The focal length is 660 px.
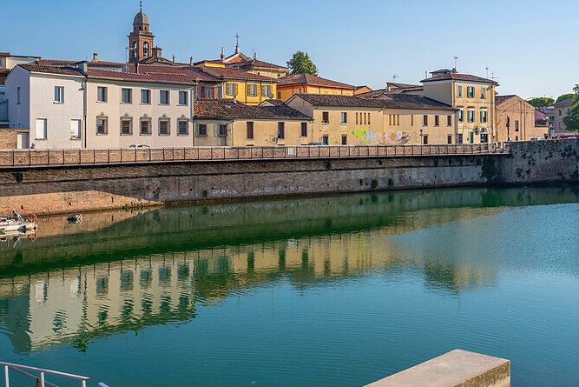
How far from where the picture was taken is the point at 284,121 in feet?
235

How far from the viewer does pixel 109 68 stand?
3101 inches

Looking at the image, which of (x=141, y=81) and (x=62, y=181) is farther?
(x=141, y=81)

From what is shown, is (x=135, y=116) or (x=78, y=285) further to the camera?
(x=135, y=116)

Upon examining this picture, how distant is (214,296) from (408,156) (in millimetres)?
47496

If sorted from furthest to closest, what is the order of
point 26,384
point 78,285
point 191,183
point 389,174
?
point 389,174
point 191,183
point 78,285
point 26,384

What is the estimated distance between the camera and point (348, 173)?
221ft

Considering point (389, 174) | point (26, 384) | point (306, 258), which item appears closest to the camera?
point (26, 384)

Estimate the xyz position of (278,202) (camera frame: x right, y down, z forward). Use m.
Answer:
(-1.01, 0.79, 59.93)

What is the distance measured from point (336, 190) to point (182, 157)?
18039 mm

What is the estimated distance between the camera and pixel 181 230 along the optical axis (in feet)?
145

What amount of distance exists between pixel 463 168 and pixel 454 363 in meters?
64.2

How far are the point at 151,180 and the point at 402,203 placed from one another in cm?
2225

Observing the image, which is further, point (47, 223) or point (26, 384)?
point (47, 223)

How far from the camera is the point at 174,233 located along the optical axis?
43.1m

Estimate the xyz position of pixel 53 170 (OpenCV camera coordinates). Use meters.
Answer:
(-16.85, -1.67, 47.75)

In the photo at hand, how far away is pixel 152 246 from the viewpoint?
38.7 metres

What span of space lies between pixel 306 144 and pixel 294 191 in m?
11.0

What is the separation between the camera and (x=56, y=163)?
47.0m

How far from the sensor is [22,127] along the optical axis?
54126 millimetres

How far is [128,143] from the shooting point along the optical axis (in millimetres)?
59691

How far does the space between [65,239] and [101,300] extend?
1468 cm

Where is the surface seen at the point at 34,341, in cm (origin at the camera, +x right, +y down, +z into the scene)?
(-815, 472, 2132)
